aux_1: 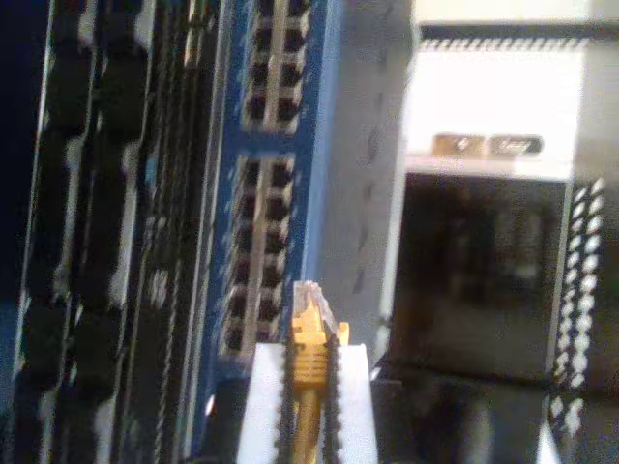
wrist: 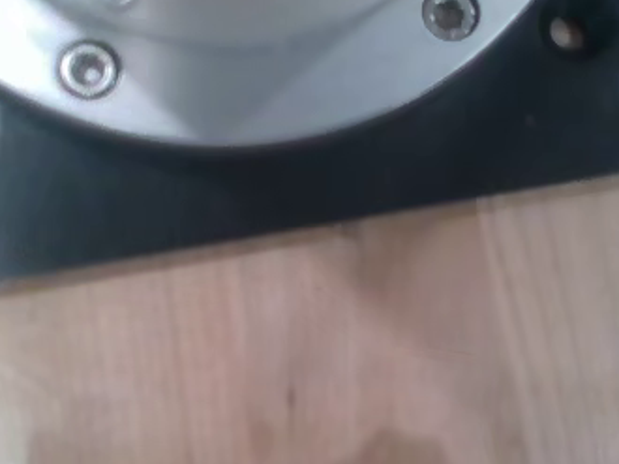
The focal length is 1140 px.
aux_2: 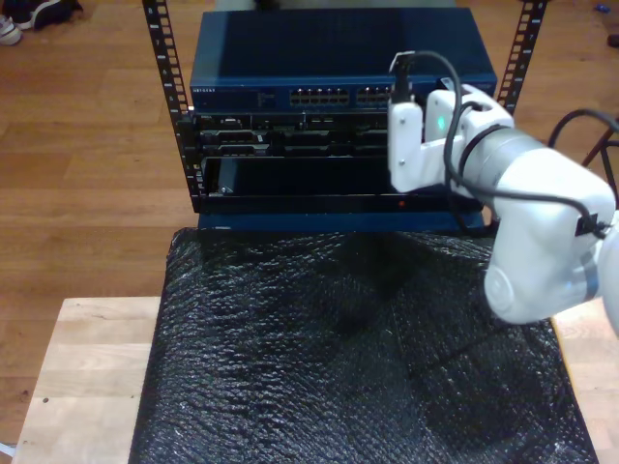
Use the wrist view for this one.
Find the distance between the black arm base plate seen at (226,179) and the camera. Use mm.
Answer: The depth is 163 millimetres.
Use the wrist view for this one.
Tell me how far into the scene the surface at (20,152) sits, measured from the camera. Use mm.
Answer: 164 millimetres.
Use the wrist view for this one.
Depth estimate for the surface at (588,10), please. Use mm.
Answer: It's about 169 millimetres away.
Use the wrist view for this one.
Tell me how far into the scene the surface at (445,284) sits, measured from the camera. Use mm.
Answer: Somewhere near 182 millimetres.
